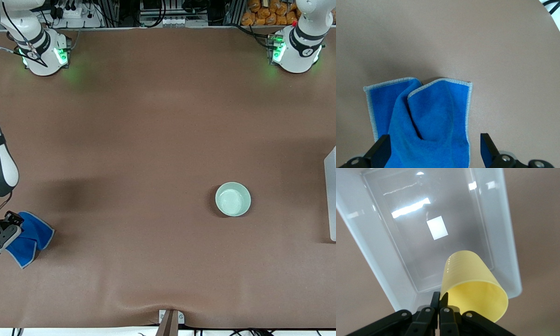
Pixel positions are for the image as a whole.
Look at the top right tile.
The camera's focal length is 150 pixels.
From the viewpoint of this shot, is the cloth located at (429, 123) under 4 in away? Reply YES or NO.

NO.

Roughly how far is the cloth located at (429, 123) from the spot at (339, 29) in the actual scene?

Around 7.4 in.

distance from camera to the spot at (442, 74)?

Around 9.4 in.

